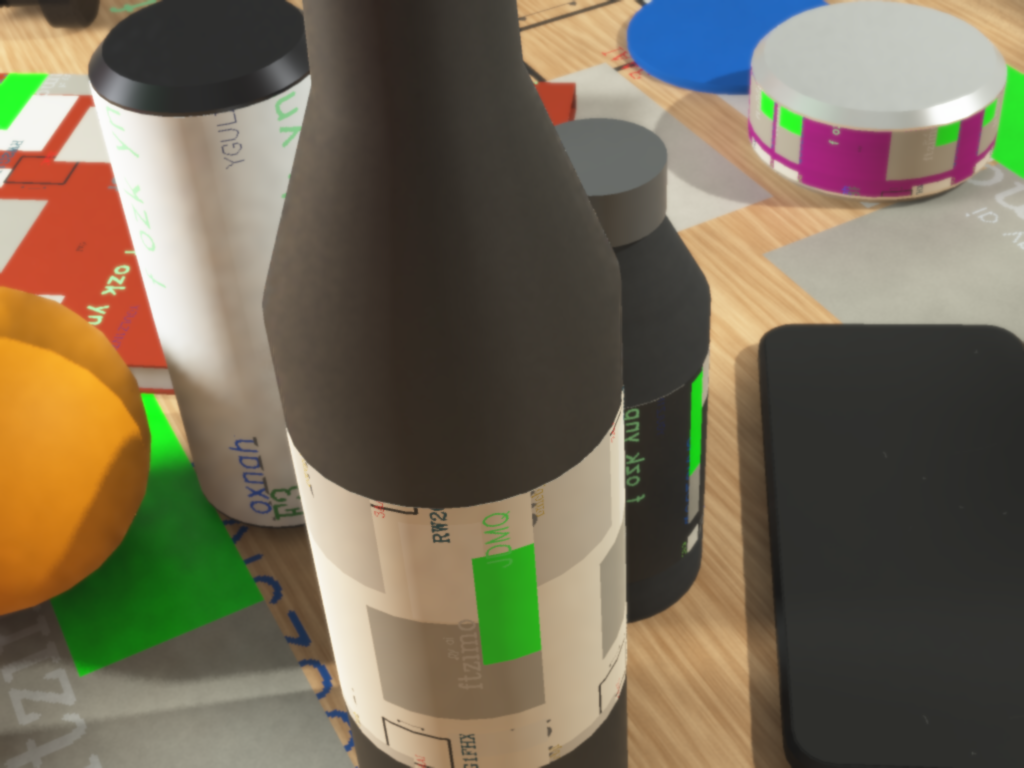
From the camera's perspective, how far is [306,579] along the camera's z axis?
38.6 cm

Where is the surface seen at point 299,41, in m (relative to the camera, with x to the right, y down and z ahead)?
(-0.046, -0.075, 0.326)

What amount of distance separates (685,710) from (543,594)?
4.03 inches

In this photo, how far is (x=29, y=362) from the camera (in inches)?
13.63

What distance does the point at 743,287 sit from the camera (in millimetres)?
469

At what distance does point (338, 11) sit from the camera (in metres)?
0.203

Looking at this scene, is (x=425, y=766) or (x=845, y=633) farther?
(x=845, y=633)

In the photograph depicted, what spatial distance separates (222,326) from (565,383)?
140 millimetres

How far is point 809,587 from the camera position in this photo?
363 millimetres

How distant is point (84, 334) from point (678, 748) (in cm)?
17.3

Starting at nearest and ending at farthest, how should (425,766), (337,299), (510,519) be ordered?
(337,299), (510,519), (425,766)

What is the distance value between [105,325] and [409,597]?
0.231m

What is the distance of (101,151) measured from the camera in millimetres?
532

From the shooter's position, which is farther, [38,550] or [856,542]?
[856,542]

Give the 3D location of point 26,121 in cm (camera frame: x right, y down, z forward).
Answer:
(-18.0, -9.7, 55.2)

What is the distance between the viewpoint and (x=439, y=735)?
282mm

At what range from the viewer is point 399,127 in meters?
0.211
